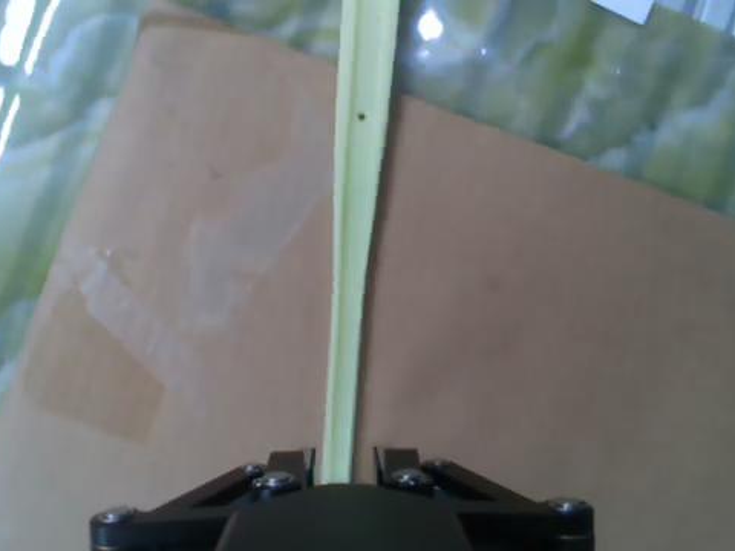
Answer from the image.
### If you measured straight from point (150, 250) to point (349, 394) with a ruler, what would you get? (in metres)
0.10

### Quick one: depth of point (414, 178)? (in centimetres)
29

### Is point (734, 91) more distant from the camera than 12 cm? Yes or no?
Yes

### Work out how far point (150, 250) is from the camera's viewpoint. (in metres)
0.28

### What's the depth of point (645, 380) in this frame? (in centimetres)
29

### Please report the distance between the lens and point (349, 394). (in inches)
11

